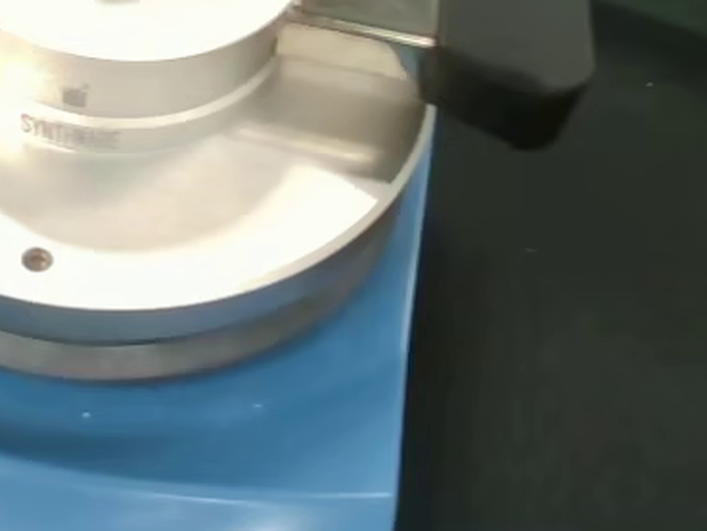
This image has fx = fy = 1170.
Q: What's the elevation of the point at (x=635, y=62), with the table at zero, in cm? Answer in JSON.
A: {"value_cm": 0.0}
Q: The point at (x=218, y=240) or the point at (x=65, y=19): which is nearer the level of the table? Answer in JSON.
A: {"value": "point at (x=218, y=240)"}
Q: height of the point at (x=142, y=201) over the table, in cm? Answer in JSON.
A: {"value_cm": 9.0}
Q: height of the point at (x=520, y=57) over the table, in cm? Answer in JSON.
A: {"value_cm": 11.7}
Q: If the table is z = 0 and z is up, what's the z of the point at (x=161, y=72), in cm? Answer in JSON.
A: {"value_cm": 11.2}
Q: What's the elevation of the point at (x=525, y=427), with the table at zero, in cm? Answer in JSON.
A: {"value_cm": 0.0}
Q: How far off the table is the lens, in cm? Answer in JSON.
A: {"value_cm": 27.0}
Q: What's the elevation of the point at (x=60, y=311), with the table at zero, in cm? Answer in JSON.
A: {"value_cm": 8.6}
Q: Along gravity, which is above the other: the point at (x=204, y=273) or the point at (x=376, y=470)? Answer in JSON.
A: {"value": "point at (x=204, y=273)"}
